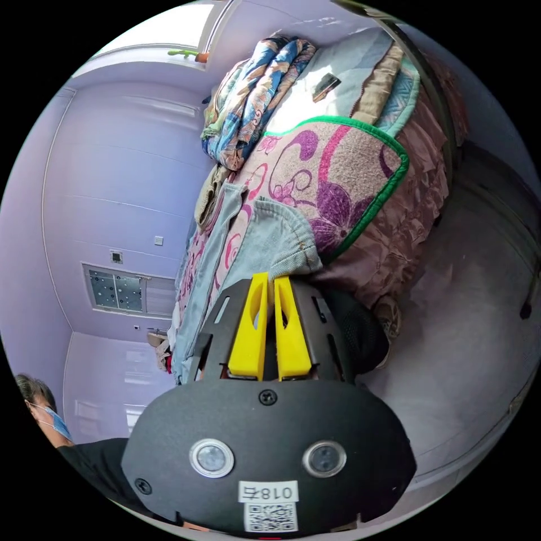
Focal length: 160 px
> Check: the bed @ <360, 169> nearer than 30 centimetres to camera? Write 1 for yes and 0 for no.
1
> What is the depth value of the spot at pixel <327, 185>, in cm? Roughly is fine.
around 21 centimetres
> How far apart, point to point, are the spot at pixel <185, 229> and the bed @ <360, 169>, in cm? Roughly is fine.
around 197 centimetres
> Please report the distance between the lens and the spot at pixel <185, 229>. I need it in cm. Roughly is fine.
around 171 centimetres
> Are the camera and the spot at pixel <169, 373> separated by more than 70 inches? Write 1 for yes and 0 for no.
1
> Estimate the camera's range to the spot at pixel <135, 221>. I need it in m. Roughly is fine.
around 1.37 metres
